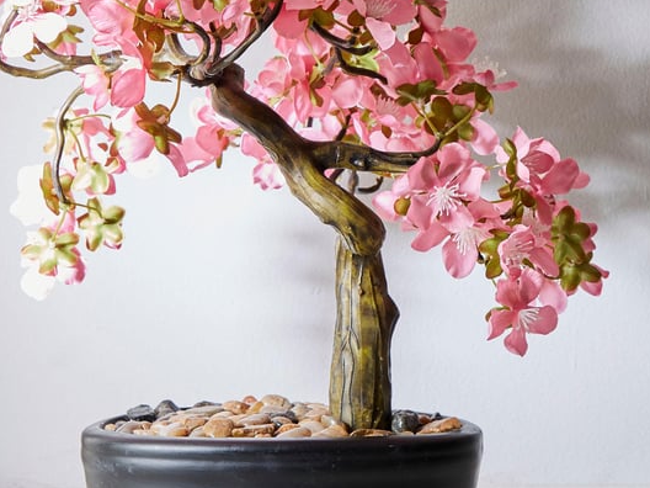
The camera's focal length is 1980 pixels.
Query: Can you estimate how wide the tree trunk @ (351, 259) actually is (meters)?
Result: 0.028 m
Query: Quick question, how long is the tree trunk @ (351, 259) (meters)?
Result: 0.211 m
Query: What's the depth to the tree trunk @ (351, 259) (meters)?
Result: 1.084 m
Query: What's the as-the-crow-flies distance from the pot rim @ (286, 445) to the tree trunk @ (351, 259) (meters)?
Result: 0.127 m
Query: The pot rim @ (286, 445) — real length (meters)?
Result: 0.202 m
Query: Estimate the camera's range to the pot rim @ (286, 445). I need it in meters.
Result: 1.004 m
